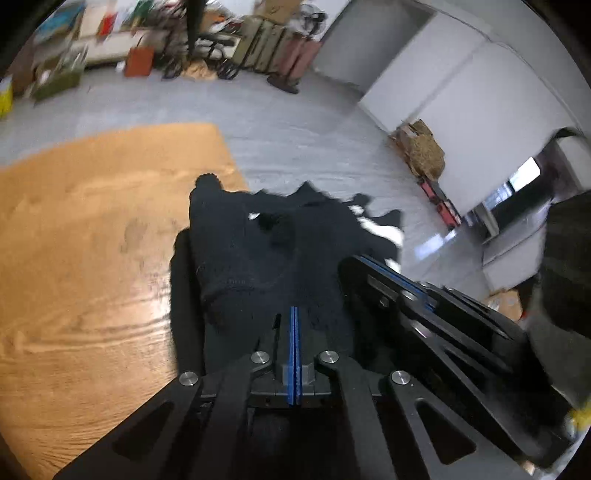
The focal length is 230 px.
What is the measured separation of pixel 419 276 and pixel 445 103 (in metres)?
2.25

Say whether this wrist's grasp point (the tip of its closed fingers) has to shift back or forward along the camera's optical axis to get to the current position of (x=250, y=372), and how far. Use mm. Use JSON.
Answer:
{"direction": "back", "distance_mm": 59}

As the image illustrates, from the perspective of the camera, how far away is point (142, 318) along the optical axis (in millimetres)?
250

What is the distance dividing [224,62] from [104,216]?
2.35 metres

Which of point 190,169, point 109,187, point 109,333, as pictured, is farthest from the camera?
point 190,169

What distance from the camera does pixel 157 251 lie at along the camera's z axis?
308 mm

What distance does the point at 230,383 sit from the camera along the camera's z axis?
0.06 m

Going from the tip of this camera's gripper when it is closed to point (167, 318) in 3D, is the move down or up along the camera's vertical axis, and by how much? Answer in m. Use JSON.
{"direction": "down", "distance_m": 0.059}

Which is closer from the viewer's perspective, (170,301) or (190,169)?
(170,301)

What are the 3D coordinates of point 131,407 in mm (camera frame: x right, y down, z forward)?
(-209, 203, 181)

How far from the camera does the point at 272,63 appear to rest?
2.06 metres

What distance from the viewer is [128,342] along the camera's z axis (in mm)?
223

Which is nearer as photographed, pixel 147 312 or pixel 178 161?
pixel 147 312

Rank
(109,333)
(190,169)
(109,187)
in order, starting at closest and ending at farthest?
1. (109,333)
2. (109,187)
3. (190,169)

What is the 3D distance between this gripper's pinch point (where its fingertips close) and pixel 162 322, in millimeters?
232

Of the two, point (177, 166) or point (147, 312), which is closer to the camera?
point (147, 312)

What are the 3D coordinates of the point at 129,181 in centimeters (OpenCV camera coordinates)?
(-31.5, -13.2, 33.6)

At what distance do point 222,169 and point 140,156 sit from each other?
197 millimetres

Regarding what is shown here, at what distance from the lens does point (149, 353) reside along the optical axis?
233 mm

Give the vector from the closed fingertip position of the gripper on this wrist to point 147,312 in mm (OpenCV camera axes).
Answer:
(-202, 51, 128)

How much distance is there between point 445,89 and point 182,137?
299.7 centimetres

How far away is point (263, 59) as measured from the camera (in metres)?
1.97

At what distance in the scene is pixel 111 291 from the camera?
242mm

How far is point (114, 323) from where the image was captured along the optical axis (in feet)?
0.73

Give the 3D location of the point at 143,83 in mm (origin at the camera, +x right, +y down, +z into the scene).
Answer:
(-1270, -1414, 1186)

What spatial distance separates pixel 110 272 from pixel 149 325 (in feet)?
0.33

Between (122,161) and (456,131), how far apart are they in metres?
2.99
